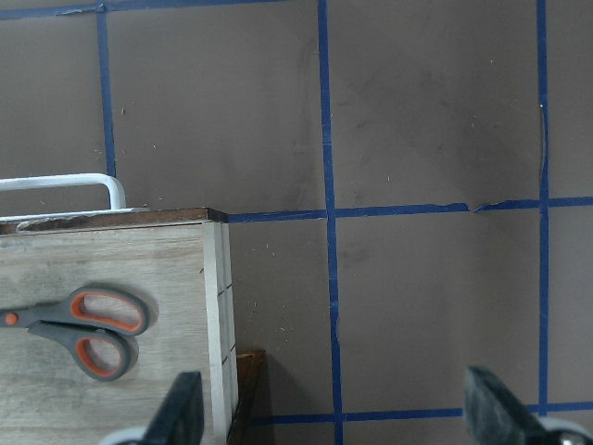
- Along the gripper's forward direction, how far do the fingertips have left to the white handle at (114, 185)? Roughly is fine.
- Around 18 cm forward.
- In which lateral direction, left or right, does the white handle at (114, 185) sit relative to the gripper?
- Left for the white handle at (114, 185).
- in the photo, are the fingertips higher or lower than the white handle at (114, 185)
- In the photo, the fingertips appear lower than the white handle at (114, 185).
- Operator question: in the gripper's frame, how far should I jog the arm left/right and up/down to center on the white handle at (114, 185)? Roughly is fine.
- Shift 16 cm left and 7 cm up.
